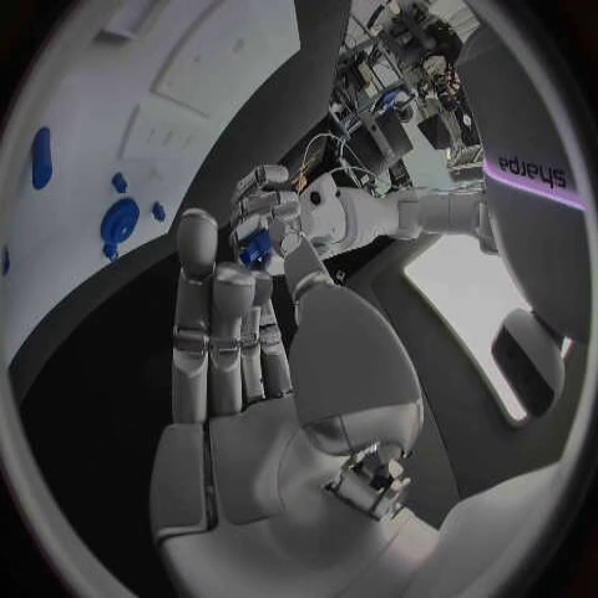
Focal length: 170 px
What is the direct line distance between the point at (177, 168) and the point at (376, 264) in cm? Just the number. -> 288.3
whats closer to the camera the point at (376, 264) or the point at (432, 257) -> point at (432, 257)
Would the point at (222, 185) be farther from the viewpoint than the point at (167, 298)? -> No.
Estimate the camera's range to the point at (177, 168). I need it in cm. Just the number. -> 19.0
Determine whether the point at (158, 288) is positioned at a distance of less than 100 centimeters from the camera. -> Yes.
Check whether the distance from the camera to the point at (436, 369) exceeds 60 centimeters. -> Yes.
